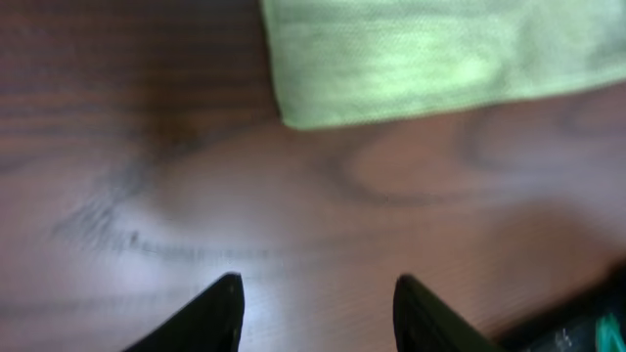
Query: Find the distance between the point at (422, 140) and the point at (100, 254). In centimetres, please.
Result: about 17.6 centimetres
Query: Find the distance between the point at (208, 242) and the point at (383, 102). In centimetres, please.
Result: about 11.8 centimetres
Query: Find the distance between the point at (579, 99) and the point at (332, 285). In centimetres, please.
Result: about 22.9 centimetres
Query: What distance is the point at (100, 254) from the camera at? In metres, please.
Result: about 0.140 metres
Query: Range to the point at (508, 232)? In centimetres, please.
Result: about 23.4 centimetres
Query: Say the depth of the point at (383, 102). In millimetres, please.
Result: about 176 millimetres
